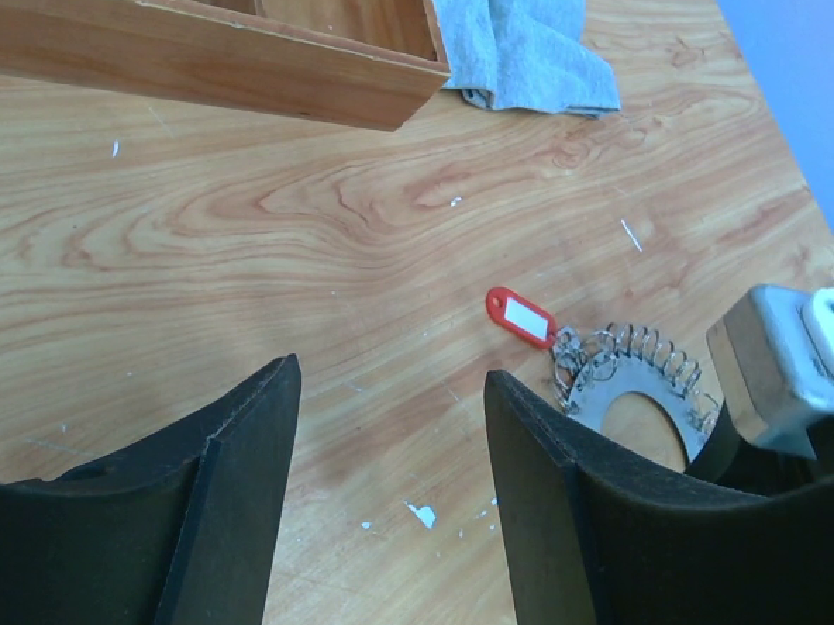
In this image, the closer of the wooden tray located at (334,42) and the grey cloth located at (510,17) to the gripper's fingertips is the wooden tray.
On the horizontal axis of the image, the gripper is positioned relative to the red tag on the left.
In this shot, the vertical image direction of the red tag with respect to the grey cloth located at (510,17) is down.
